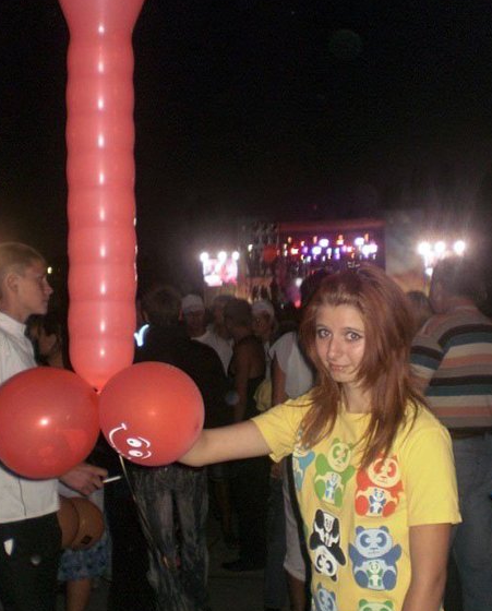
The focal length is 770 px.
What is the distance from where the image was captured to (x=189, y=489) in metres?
4.45

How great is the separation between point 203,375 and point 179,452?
2.51 m

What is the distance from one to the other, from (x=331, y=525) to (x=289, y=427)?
322 millimetres

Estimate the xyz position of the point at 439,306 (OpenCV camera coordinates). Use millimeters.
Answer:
(1052, 2, 4206)

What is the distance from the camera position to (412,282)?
24.9 m

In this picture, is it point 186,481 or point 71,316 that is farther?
point 186,481

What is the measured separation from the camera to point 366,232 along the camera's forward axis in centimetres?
2641

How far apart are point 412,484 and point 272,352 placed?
2.85 meters

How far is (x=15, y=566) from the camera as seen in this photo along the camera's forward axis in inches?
130

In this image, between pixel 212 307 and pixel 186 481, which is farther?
pixel 212 307

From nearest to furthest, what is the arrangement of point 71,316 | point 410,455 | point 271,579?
point 410,455 → point 71,316 → point 271,579

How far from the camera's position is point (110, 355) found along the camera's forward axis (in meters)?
2.38

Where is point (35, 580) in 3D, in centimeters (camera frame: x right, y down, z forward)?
(-91, 119, 334)

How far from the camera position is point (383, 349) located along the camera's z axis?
82.1 inches

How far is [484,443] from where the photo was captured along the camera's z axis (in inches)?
161

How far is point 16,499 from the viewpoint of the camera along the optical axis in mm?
3357

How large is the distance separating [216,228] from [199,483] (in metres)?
25.6

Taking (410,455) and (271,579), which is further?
(271,579)

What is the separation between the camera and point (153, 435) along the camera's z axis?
83.5 inches

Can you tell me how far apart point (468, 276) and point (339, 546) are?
2.35m

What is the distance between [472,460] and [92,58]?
9.27 feet

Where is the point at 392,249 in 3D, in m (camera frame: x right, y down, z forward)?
(5.11, -1.97, 26.85)

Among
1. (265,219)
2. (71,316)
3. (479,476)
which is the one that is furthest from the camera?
(265,219)
